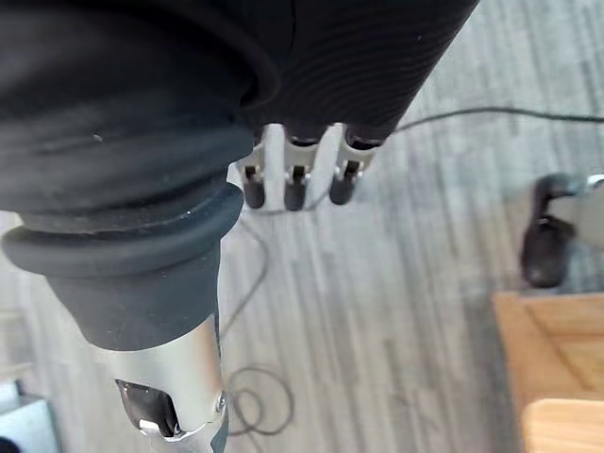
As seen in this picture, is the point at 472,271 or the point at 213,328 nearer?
the point at 213,328

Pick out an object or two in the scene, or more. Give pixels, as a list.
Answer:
- table [557, 363]

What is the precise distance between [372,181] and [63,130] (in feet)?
2.112

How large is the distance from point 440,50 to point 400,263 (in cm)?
60.1

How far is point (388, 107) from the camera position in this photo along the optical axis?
0.077 meters

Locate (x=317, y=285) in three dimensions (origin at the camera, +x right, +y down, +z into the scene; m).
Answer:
(0.061, 0.118, 0.722)

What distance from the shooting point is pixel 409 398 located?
637 millimetres

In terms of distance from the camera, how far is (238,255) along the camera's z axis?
0.853 m

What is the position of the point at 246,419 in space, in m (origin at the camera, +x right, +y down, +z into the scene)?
(-0.146, 0.567, 0.898)

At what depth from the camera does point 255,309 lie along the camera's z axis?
0.837 m

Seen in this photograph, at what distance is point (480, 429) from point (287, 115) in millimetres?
755

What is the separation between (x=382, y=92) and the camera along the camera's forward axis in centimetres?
6.9

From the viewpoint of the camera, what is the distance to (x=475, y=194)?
0.550m

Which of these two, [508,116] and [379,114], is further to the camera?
[508,116]

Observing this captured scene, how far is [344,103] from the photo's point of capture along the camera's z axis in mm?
69

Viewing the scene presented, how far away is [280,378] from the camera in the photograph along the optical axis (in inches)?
31.97

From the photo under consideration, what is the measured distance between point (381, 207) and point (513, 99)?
29.8 cm

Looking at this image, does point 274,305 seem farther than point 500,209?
Yes
